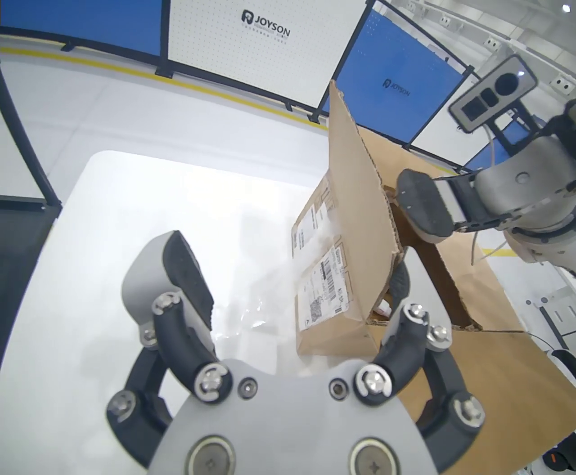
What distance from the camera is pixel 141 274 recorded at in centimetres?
8.3

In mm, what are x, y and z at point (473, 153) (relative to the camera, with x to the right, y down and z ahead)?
(2821, -1328, 3237)

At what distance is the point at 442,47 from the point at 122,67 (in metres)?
2.923

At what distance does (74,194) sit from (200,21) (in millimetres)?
2075

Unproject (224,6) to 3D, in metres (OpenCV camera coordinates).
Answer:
(-0.532, -1.750, 1.508)

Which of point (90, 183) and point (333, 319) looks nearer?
point (333, 319)

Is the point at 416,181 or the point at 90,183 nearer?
the point at 416,181

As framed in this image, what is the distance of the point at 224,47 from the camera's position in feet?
5.665

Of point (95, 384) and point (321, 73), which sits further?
point (321, 73)

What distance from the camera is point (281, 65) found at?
1.910 m

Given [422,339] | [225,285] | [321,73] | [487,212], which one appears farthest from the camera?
[321,73]

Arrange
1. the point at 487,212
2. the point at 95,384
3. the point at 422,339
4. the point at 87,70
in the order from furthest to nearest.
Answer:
the point at 87,70, the point at 95,384, the point at 487,212, the point at 422,339

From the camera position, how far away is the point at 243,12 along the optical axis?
1.555 meters

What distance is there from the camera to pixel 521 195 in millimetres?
136

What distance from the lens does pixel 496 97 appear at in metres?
0.169

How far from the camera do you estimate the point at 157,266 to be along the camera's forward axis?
8.5 centimetres

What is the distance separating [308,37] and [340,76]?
471 mm

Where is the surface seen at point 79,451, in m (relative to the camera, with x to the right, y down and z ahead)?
(-0.207, 0.206, 0.177)

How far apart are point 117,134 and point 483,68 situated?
379.3 centimetres

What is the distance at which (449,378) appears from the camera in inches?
2.96

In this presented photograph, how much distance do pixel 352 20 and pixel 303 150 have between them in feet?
3.734

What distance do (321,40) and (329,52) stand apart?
5.07 inches

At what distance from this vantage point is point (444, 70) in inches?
84.42
